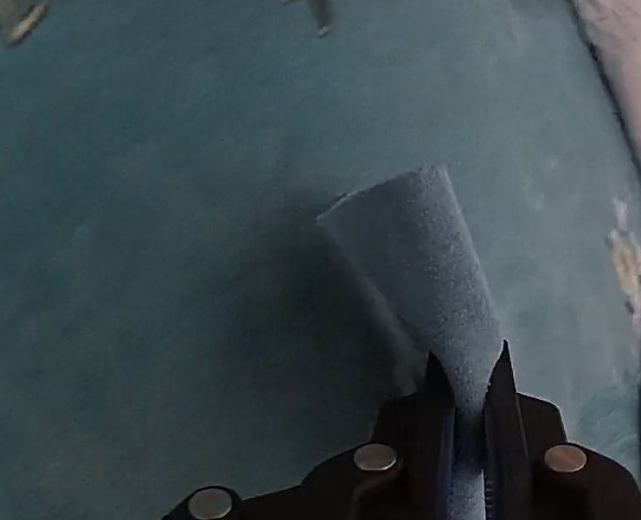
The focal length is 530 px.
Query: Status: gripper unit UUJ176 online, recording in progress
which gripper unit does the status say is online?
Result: The status says unit UUJ176 is online.
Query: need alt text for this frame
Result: Black gripper jaws holding a folded grey-blue piece above a teal surface.
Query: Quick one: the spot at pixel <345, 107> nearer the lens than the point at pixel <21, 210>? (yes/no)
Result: no
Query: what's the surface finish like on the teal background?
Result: mottled, with uneven darker and lighter patches
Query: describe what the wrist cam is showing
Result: A black two-jaw gripper is pinching a folded piece of grey-blue material over a blotchy teal surface.
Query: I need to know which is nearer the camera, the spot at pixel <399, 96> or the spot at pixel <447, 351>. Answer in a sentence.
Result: Of the spot at pixel <399, 96> and the spot at pixel <447, 351>, the shallower in depth is the spot at pixel <447, 351>.
